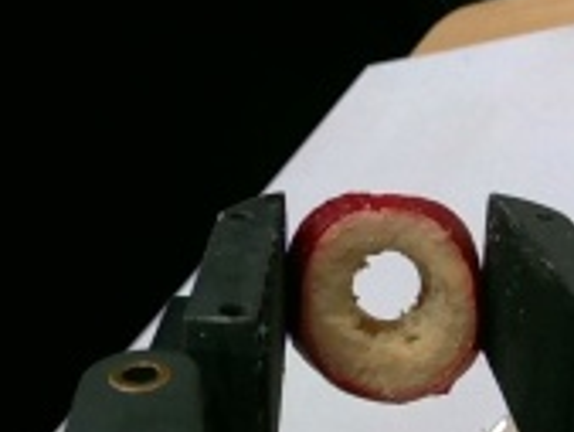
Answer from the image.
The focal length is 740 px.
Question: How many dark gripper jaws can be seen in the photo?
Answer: Two jaws

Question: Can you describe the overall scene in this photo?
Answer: Two dark gripper jaws sit on either side of a round, red-skinned piece of fruit with a hole through its pale flesh. Behind it is a flat white surface, with a tan, wood-like edge at the upper right. The area at the upper left is black.

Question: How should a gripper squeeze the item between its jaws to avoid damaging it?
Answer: Gently, with light, even pressure

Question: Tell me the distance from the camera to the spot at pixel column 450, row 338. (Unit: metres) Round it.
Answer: 0.09

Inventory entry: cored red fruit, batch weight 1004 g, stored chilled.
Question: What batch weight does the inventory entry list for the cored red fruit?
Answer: The listed batch weight is 1004 g.

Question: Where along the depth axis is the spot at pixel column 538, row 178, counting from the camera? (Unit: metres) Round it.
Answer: 0.35

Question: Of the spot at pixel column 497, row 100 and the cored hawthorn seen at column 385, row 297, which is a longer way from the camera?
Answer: spot at pixel column 497, row 100

